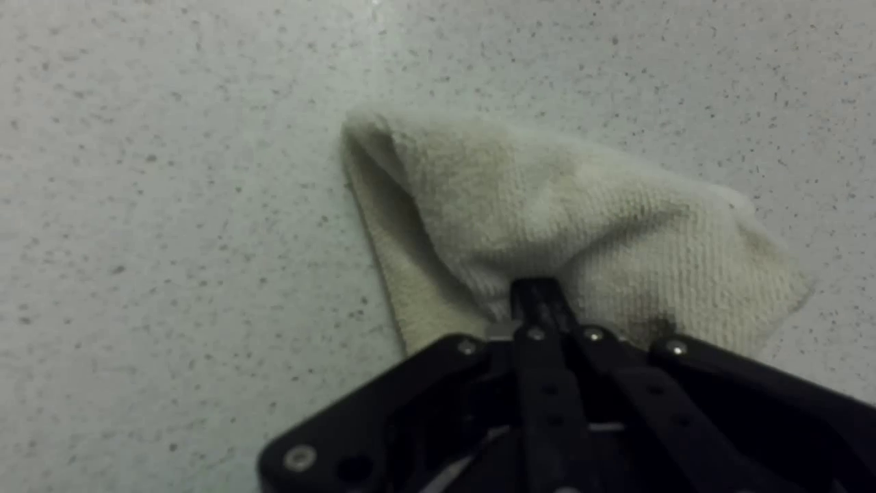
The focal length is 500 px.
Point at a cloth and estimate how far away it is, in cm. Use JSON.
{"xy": [616, 226], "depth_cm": 14.5}
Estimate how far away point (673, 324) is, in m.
0.15
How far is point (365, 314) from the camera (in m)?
0.17
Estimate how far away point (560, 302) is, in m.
0.15
